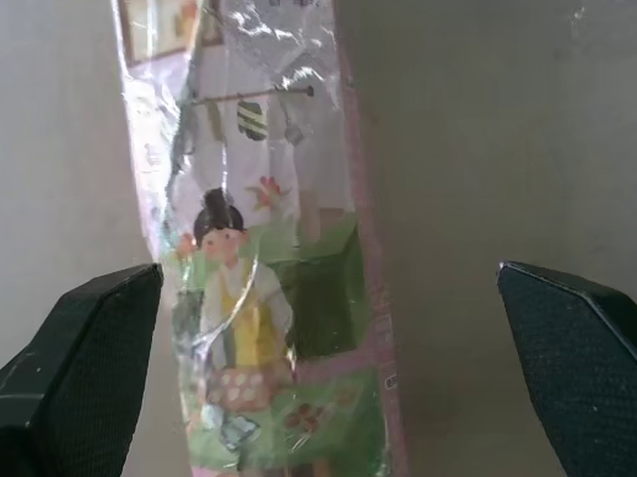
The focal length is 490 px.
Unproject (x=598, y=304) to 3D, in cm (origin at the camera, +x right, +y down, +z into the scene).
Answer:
(4.2, 1.0, 7.5)

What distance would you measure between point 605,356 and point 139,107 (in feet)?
0.370

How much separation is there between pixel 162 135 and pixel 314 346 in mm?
64

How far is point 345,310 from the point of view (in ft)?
0.400

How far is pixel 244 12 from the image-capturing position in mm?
115

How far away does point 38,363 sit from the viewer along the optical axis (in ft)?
0.199

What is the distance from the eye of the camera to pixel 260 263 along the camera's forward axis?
4.54 inches

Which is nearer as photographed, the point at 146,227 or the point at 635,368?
the point at 635,368

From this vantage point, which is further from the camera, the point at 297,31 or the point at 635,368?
the point at 297,31

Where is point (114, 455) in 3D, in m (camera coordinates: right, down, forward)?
(-0.031, 0.034, 0.071)

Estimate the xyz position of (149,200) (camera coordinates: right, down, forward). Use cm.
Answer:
(-4.3, -1.0, 12.2)

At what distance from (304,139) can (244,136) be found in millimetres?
14

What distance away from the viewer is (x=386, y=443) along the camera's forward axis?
0.417 ft

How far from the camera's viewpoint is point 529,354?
0.093 meters

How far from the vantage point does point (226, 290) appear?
116mm

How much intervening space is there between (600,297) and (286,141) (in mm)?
72

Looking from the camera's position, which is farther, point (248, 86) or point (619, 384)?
point (248, 86)

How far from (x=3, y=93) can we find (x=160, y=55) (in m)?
0.082

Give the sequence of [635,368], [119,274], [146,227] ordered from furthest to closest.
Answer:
[146,227] → [119,274] → [635,368]

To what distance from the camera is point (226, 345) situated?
0.380 ft

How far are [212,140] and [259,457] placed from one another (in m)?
0.078

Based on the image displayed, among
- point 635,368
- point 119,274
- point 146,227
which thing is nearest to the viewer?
point 635,368

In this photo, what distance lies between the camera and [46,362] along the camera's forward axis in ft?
0.199
